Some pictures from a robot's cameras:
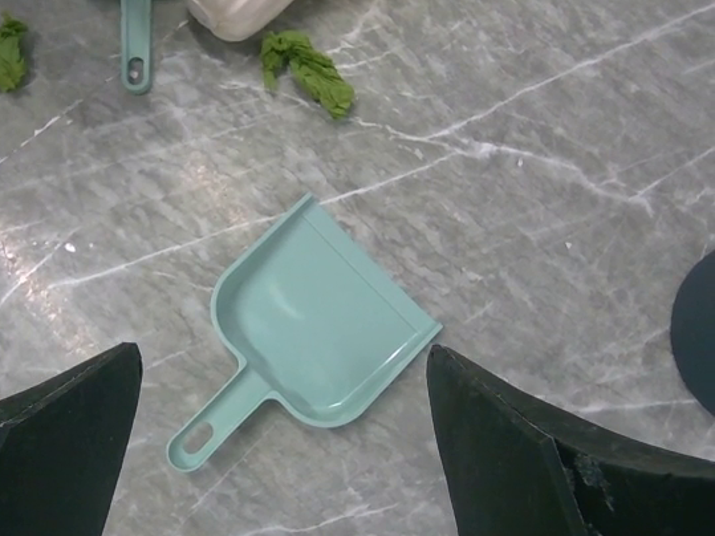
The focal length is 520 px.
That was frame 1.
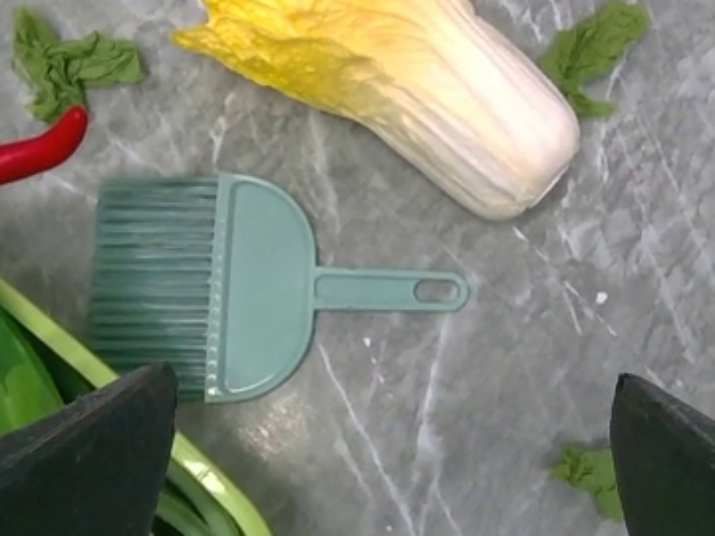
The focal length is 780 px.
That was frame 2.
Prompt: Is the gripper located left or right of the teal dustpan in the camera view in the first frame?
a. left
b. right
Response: b. right

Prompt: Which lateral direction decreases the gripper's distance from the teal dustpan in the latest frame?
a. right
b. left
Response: b. left

